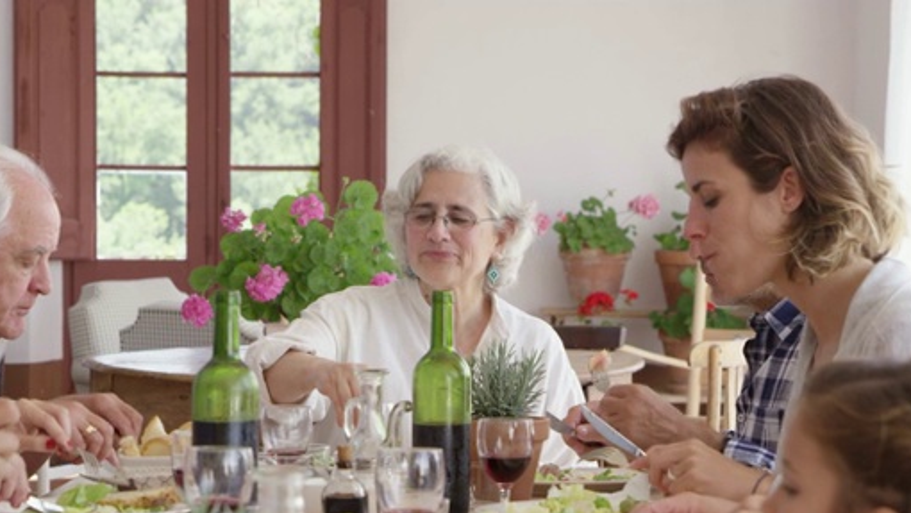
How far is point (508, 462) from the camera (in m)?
2.674
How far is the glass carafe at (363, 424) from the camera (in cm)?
277.0
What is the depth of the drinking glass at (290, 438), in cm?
277.3
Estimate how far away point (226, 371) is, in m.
2.680
